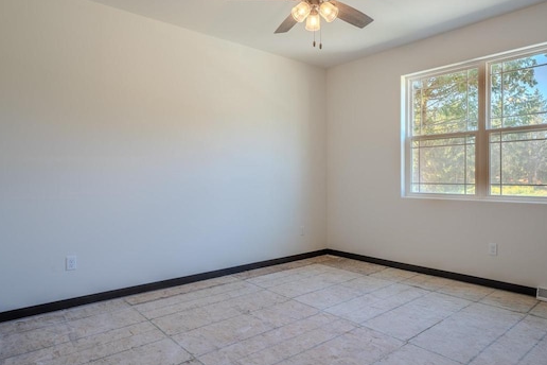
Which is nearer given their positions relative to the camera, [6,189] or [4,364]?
[4,364]

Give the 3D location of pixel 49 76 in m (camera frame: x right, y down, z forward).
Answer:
(-1.84, -0.87, 3.01)

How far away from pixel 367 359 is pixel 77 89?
3099 millimetres

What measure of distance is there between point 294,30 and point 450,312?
3038 millimetres

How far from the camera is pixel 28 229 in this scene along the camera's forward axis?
2931 mm

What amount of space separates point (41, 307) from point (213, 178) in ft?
6.22

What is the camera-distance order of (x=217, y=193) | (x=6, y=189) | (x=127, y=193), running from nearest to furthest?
(x=6, y=189), (x=127, y=193), (x=217, y=193)

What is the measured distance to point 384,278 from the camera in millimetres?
3838

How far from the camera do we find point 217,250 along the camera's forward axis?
158 inches

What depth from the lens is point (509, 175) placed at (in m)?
3.38

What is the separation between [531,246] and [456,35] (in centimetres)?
225

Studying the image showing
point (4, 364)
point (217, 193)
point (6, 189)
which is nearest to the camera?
point (4, 364)

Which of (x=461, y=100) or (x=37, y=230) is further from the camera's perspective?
(x=461, y=100)

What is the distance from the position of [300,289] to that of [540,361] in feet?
6.53

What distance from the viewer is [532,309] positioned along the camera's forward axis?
2859mm

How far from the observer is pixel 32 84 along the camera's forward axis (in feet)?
9.65

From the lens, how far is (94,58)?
3221mm

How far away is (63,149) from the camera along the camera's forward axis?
3.08m

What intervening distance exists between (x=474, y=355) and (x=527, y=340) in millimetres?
513

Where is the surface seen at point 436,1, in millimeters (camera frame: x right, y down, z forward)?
(1427, -1583, 3034)

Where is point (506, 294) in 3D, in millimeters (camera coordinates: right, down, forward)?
(2187, 1050, 3234)

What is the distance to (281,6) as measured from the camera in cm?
317

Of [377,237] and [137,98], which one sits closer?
[137,98]
